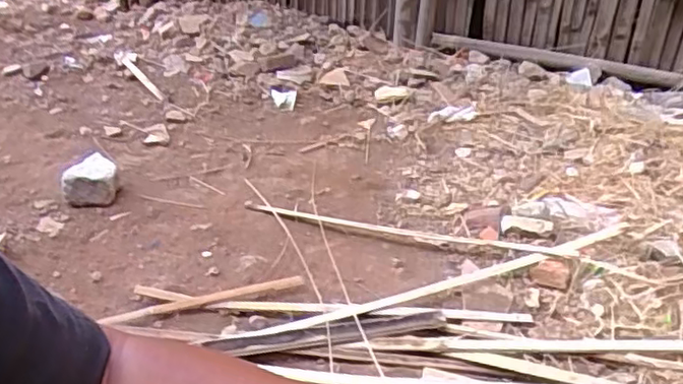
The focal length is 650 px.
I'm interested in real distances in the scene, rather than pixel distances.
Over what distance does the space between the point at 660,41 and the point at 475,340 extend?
48.80 inches

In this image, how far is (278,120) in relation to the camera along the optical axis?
175.1cm

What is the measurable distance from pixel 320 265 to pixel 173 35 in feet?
3.971

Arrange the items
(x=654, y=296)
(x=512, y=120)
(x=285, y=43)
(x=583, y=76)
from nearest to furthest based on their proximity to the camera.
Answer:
1. (x=654, y=296)
2. (x=512, y=120)
3. (x=583, y=76)
4. (x=285, y=43)

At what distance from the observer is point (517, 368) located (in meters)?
1.003

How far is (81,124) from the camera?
166.8 centimetres

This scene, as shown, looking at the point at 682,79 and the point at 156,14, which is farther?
the point at 156,14

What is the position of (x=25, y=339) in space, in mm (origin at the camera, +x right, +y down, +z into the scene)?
(-139, 65, 287)

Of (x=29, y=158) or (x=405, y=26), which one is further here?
(x=405, y=26)

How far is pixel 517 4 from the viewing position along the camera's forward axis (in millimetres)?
2034

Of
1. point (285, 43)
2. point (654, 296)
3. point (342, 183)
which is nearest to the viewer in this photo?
point (654, 296)

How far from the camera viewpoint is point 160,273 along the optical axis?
1.192 m

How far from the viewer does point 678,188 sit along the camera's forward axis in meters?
1.384

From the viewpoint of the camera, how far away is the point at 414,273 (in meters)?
1.213

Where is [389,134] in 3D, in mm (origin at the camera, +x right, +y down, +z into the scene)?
(123, -146, 1659)

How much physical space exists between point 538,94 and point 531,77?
0.107 meters

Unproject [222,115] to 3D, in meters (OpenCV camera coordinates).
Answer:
(-0.323, -0.207, 1.758)

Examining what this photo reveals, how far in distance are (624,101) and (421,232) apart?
855 mm

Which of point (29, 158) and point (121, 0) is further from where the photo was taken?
point (121, 0)

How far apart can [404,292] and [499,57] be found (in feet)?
3.362

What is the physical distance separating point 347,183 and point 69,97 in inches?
34.75

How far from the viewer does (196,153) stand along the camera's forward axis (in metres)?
1.581

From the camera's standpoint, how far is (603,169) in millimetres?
1462
